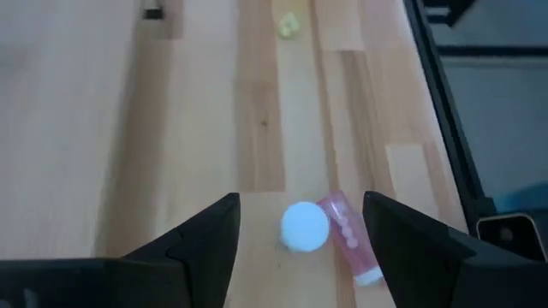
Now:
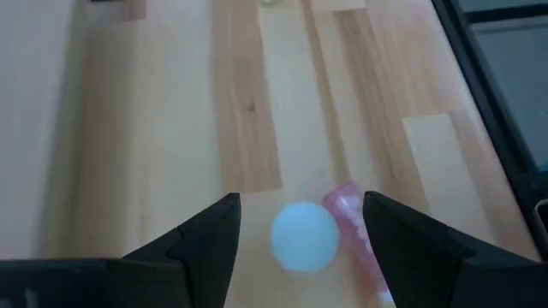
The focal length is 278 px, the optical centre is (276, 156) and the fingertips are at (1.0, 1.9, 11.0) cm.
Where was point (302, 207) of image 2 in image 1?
[305, 206]
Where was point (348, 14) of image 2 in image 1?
[350, 54]
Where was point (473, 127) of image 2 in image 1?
[439, 158]
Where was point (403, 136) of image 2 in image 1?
[385, 160]
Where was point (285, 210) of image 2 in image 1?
[292, 208]
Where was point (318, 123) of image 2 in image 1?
[318, 142]
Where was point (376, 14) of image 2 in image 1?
[372, 58]
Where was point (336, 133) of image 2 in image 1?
[331, 152]
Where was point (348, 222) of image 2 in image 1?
[334, 222]
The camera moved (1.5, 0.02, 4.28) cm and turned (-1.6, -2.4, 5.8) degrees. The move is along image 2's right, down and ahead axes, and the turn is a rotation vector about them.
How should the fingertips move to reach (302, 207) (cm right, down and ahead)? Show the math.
In image 1: (305, 206)
Lens distortion: small
Without the rotation = (305, 206) rotated by (1.6, 2.4, -5.8) degrees = (321, 195)
Parallax in x = 321 − 302 = 19 px
Pixels from centre = 321 − 276 = 45 px
Depth = (focal length × move right − pixels from centre × move ahead) ÷ parallax = (278 × 1.5 − 45 × 4.28) ÷ 19 = (417 − 192.6) ÷ 19 = 224.4 ÷ 19 = 11.8 cm
Right of the camera = (x − centre x) × depth ÷ focal length = (302 − 276) × 11.8 ÷ 278 = 1.1 cm
Down from the camera = (y − centre y) × depth ÷ focal length = (207 − 156) × 11.8 ÷ 278 = 2.2 cm
Offset = (right, down, depth) − fingertips = (1.1, 2.2, 11.8) − (1.0, 1.9, 11.0) = (0.1, 0.3, 0.8) cm
Is that point where the fingertips would close? maybe
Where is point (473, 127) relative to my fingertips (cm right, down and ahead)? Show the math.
In image 1: (439, 158)
Lens distortion: small
Without the rotation = (439, 158) rotated by (1.6, 2.4, -5.8) degrees = (454, 133)
Parallax in x = 454 − 473 = -19 px
Pixels from centre = 454 − 276 = 178 px
Depth = (focal length × move right − pixels from centre × move ahead) ÷ parallax = (278 × 1.5 − 178 × 4.28) ÷ (-19) = (417 − 761.84) ÷ (-19) = -344.84 ÷ (-19) = 18.1 cm
Right of the camera = (x − centre x) × depth ÷ focal length = (473 − 276) × 18.1 ÷ 278 = 12.8 cm
Down from the camera = (y − centre y) × depth ÷ focal length = (127 − 156) × 18.1 ÷ 278 = -1.9 cm
Offset = (right, down, depth) − fingertips = (12.8, -1.9, 18.1) − (1.0, 1.9, 11.0) = (11.8, -3.8, 7.1) cm
Is that point where the fingertips would close? no
